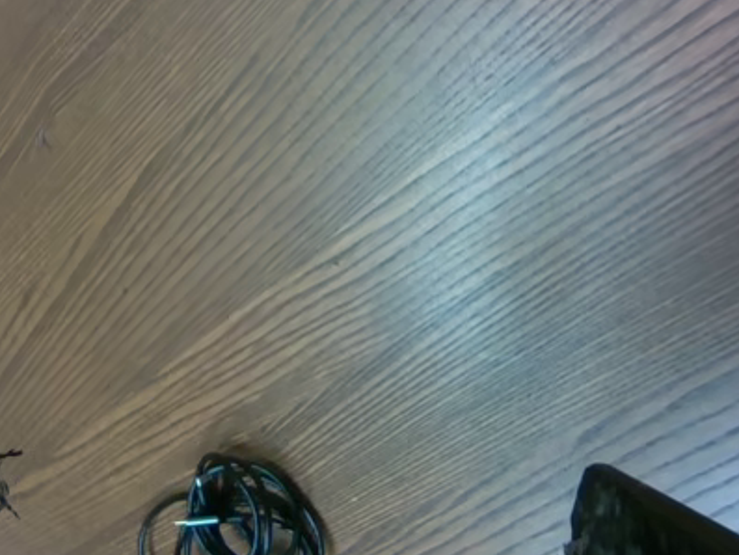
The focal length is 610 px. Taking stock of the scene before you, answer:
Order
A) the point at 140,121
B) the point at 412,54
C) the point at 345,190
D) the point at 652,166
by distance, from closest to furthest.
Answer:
the point at 652,166, the point at 412,54, the point at 345,190, the point at 140,121

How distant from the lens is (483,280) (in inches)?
13.41

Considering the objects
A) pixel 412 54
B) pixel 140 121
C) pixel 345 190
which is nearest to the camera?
pixel 412 54

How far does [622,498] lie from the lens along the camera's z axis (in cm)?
8.9

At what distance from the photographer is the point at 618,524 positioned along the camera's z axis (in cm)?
9.0

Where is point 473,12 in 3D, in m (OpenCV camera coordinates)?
(0.053, -0.138, 0.322)

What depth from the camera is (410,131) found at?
0.341 metres

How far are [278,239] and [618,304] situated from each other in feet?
0.630

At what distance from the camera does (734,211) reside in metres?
0.302

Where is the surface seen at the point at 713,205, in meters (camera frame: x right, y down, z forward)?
(0.158, -0.033, 0.303)

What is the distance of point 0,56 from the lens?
426 mm

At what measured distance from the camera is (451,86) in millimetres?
330

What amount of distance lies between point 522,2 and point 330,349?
0.217 metres

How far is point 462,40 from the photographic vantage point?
0.325 metres

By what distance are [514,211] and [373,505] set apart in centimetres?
19.8

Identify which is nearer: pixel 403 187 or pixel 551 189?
pixel 551 189

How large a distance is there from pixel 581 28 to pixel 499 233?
0.350 feet

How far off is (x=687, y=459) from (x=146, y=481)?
35.0 centimetres

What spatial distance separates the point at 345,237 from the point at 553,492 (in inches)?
7.16

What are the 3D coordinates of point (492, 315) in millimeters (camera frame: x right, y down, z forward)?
(65, 21, 342)

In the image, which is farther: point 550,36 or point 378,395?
point 378,395

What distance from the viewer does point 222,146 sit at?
37.8cm
